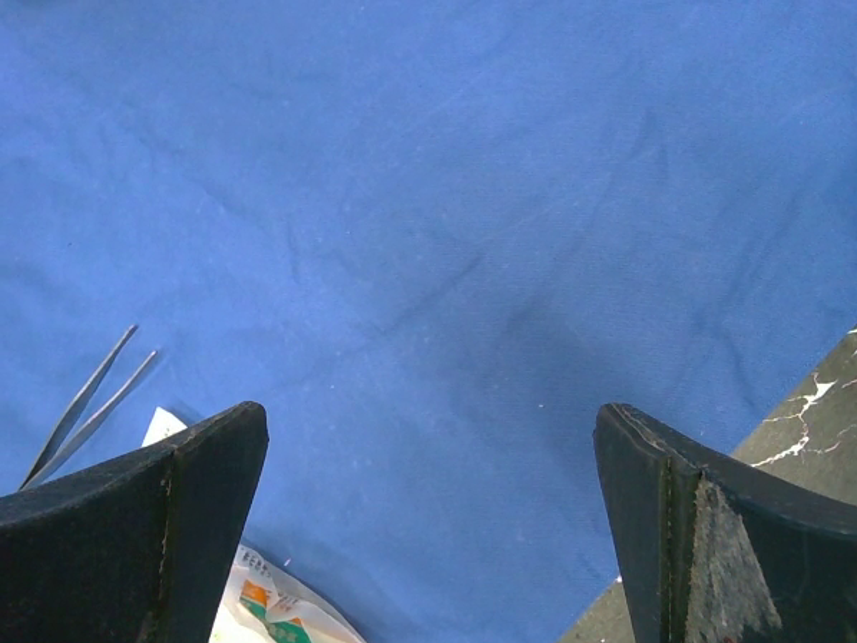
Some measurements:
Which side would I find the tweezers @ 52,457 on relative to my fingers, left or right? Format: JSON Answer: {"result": "left"}
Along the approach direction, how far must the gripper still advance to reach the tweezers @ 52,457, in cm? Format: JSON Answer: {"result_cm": 7.1}
